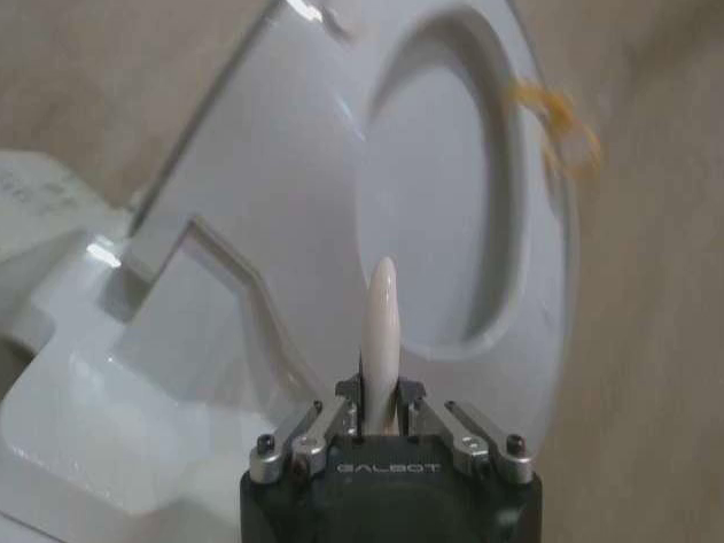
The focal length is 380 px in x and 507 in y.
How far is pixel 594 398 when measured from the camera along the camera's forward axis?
2.106ft

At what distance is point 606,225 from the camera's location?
2.616 ft

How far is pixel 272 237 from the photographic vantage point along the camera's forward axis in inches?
10.60

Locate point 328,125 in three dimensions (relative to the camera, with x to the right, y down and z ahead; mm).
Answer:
(-25, -81, 275)

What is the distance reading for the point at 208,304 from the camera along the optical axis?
27.1 cm

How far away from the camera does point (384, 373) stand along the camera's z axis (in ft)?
0.593

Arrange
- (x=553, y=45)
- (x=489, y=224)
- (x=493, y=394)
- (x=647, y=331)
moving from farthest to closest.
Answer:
(x=553, y=45) > (x=647, y=331) > (x=489, y=224) > (x=493, y=394)

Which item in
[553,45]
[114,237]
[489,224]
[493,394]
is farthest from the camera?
[553,45]

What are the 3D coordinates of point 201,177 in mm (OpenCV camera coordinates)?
(-110, -48, 254)

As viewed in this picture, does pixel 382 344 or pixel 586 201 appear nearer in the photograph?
pixel 382 344

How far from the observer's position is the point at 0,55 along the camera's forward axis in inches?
18.37

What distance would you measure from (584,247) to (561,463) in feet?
1.260

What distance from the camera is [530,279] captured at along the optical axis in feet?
1.243

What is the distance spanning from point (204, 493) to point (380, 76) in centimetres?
26.6

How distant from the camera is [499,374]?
0.353 meters

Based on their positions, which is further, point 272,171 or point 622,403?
point 622,403

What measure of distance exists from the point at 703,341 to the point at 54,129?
0.961 m

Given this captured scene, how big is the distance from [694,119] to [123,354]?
1.030m

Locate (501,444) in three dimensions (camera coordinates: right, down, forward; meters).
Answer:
(0.048, 0.044, 0.125)

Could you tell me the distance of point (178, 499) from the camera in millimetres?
237

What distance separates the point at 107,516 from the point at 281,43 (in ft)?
0.817

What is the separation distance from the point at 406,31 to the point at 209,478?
32.4 centimetres

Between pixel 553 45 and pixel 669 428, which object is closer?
pixel 669 428
